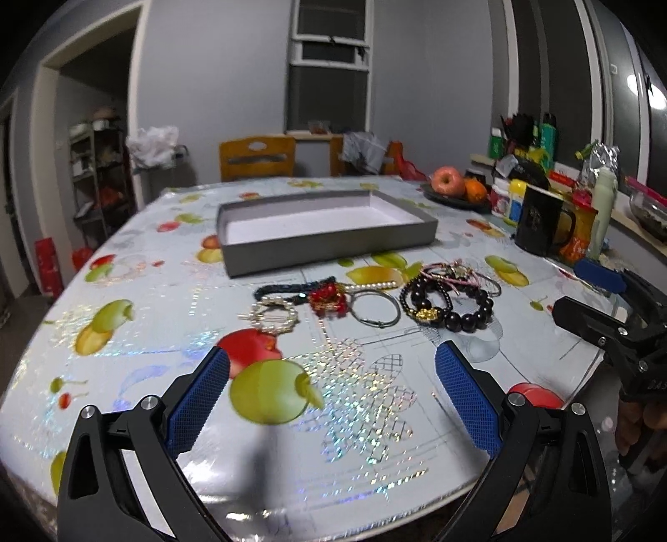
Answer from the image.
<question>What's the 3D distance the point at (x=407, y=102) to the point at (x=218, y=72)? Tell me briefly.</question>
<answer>Measured point to point, the point at (x=407, y=102) and the point at (x=218, y=72) are 1.181m apart.</answer>
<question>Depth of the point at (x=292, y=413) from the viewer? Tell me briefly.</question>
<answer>The z-distance from the camera to the point at (x=292, y=413) is 0.136m.</answer>
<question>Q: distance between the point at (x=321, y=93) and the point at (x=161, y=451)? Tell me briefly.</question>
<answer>Taking depth into account, the point at (x=321, y=93) and the point at (x=161, y=451) are 1.705m apart.</answer>
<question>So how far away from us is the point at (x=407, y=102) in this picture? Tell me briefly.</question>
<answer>Seen from the camera, the point at (x=407, y=102) lies at a depth of 1.348m.</answer>
